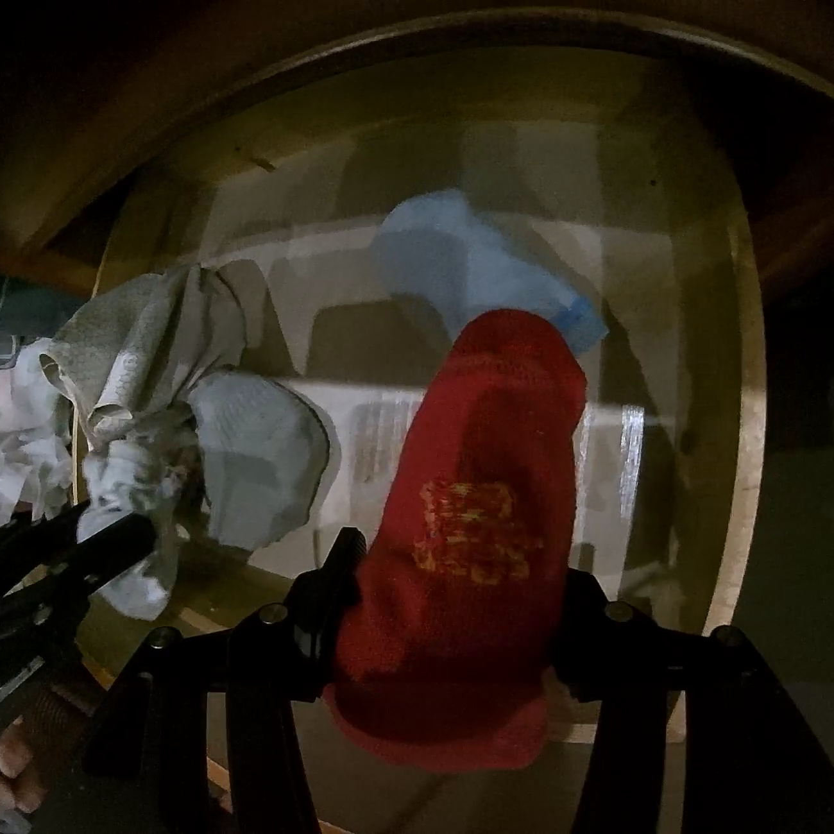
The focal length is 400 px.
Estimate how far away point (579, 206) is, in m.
0.17
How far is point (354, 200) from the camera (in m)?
0.20
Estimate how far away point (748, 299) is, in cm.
9.3
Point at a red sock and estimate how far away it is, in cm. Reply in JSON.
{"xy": [444, 641], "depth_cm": 7.1}
